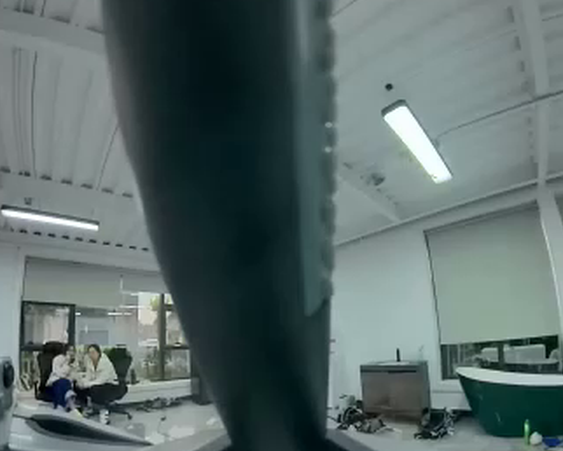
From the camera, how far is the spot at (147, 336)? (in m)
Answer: about 4.26 m
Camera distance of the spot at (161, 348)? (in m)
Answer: about 4.32 m
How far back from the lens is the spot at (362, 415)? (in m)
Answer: about 2.39 m
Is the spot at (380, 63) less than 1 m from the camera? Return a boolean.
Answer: false
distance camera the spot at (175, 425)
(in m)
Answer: about 2.60 m
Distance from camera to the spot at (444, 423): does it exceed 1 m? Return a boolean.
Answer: true
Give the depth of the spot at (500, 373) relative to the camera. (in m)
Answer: about 1.91 m
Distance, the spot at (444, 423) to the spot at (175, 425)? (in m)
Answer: about 3.24 m
